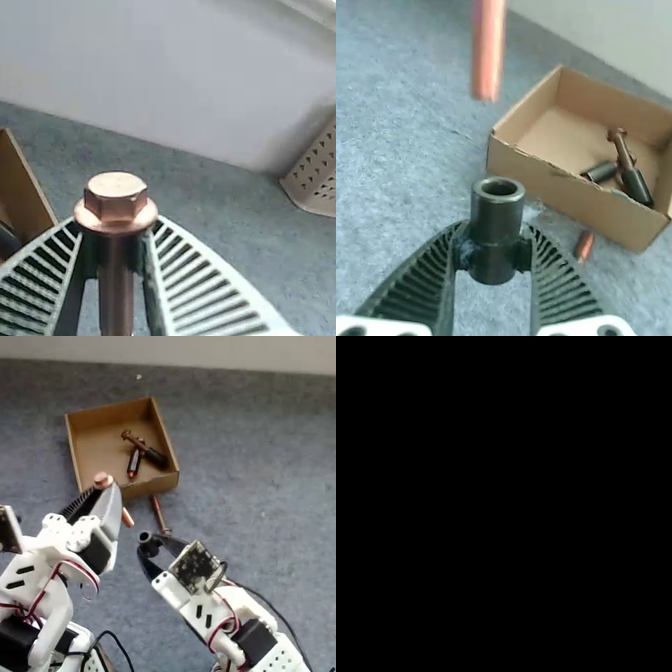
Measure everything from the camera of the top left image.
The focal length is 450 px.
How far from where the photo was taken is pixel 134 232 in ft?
0.38

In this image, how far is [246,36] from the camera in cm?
55.1

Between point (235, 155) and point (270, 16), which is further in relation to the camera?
point (235, 155)

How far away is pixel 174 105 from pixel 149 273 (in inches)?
19.38

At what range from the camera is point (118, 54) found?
512 millimetres

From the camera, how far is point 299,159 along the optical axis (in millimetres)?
727

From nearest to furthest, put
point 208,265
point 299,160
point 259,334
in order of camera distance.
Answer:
point 259,334, point 208,265, point 299,160

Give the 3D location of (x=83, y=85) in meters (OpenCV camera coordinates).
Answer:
(-0.100, -0.098, 0.524)

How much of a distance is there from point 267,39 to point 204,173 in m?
0.19

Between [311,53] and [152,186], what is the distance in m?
0.28

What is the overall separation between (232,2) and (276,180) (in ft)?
1.01

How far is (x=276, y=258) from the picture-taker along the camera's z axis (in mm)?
547

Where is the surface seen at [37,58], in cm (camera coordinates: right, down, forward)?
(-14.4, -12.1, 48.5)

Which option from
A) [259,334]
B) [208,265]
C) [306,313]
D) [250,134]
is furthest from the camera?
[250,134]

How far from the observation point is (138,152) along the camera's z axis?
0.57 m

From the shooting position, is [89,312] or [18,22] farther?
[18,22]

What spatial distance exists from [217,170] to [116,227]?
535 mm

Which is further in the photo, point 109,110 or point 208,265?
point 109,110

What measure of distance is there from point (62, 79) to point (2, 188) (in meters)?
0.18

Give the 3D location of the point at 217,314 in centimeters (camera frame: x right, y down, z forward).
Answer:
(1.0, 2.9, 9.2)

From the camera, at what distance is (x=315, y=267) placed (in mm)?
578

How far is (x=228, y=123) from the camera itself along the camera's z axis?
63.8 centimetres

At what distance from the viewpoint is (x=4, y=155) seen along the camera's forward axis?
0.38 m
